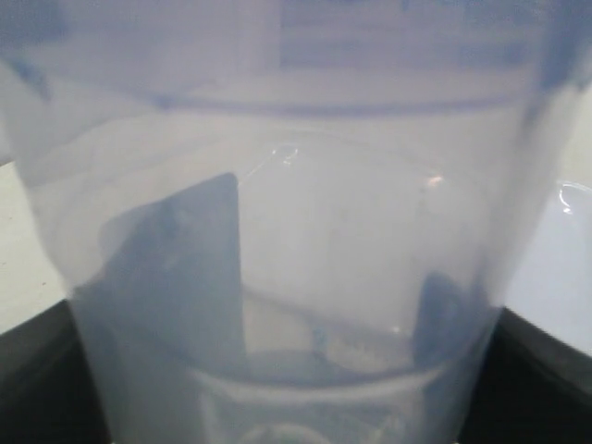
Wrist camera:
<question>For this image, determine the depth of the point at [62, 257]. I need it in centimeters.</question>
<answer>27.3 centimeters.</answer>
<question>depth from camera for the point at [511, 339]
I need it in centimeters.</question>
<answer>8.4 centimeters.</answer>
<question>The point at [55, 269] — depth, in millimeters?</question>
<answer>266 millimeters.</answer>
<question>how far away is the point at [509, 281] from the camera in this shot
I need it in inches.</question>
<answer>9.6 inches.</answer>
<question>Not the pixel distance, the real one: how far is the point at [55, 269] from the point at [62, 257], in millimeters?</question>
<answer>9 millimeters.</answer>
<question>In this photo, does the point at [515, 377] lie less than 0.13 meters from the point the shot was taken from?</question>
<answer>Yes.</answer>
